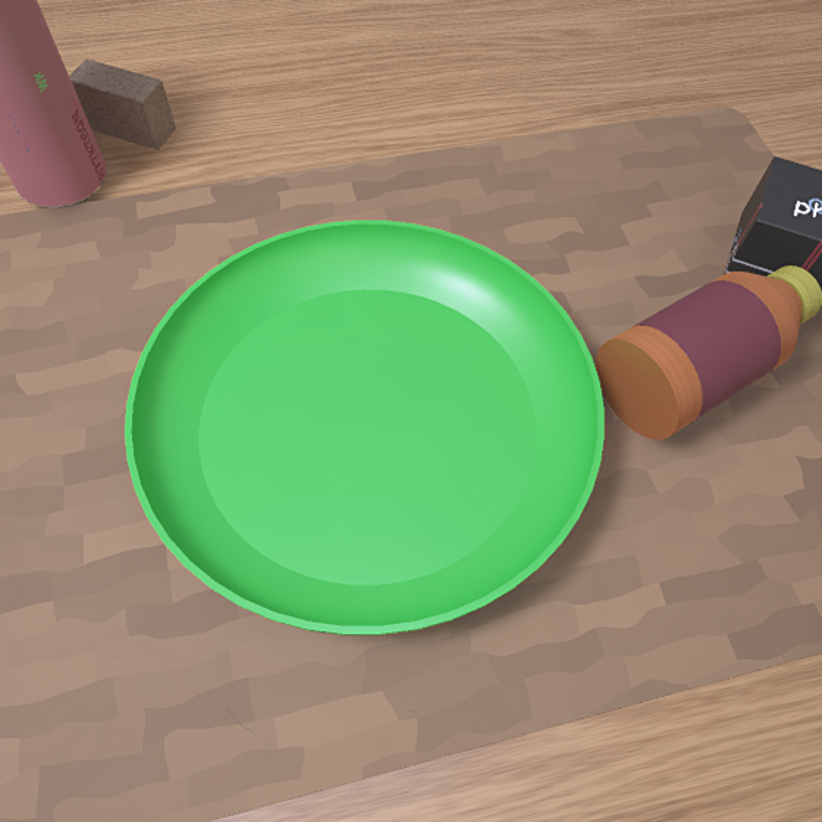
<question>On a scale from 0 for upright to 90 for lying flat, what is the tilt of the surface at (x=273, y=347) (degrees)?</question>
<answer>90</answer>
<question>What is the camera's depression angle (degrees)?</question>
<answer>60</answer>
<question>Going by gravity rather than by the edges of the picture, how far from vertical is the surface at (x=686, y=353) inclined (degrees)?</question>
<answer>78</answer>
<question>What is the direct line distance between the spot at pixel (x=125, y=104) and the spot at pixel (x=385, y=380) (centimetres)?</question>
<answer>24.0</answer>
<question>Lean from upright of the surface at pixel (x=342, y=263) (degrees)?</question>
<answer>54</answer>
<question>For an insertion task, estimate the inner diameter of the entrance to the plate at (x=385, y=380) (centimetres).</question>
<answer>21.3</answer>
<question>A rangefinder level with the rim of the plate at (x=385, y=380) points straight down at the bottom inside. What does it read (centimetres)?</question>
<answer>2.5</answer>
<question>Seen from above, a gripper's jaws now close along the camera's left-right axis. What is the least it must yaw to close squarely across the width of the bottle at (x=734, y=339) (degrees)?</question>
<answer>54</answer>
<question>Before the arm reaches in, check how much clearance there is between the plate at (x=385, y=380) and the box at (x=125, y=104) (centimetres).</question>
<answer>13.1</answer>
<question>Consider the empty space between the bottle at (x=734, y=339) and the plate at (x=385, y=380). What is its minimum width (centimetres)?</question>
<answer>0.6</answer>
